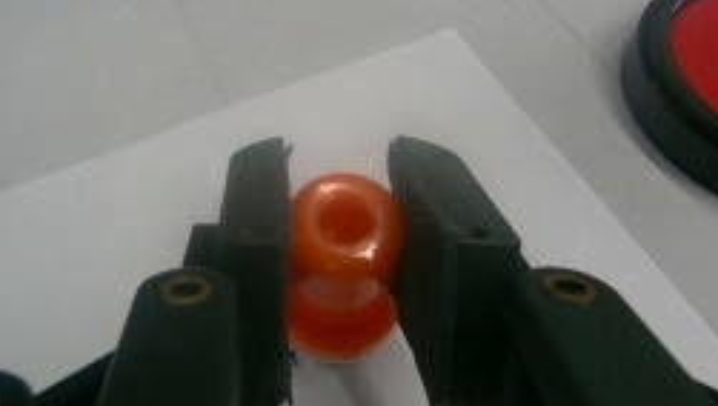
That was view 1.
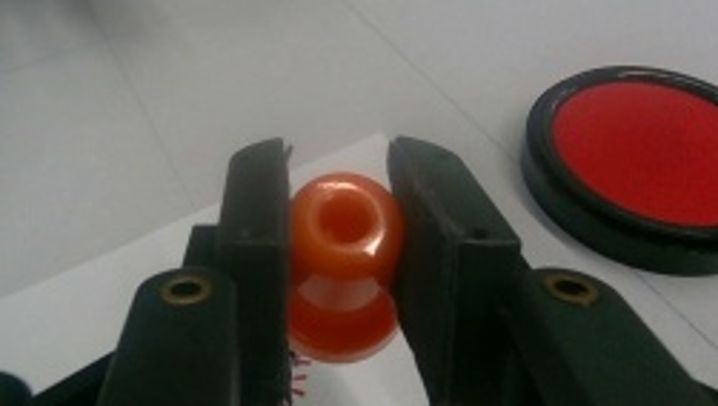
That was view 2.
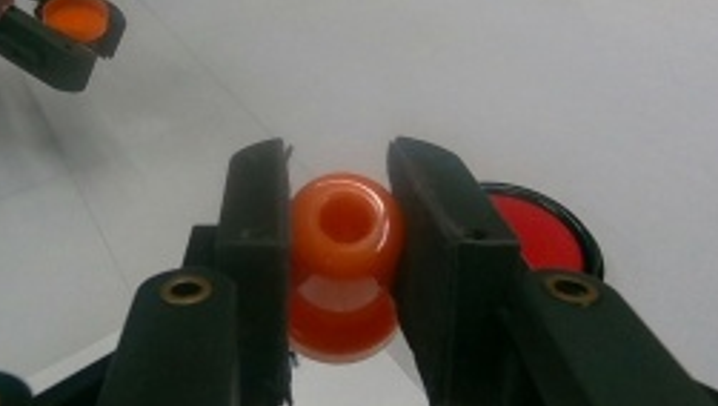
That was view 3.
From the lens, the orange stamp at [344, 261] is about three inches away.
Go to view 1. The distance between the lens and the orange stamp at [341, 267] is three inches.
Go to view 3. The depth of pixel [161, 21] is fifteen inches.
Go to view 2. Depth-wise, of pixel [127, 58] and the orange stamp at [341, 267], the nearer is the orange stamp at [341, 267].
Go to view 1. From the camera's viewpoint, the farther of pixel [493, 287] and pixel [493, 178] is pixel [493, 178].
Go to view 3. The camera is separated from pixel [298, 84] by thirteen inches.
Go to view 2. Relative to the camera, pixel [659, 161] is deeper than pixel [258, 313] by four inches.
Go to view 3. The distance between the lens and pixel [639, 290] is nine inches.
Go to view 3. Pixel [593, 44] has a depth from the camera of fourteen inches.
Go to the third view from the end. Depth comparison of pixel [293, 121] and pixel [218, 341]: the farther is pixel [293, 121].
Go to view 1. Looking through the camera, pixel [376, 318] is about four inches away.
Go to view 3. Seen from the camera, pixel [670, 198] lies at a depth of eleven inches.
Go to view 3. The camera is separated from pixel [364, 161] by eleven inches.
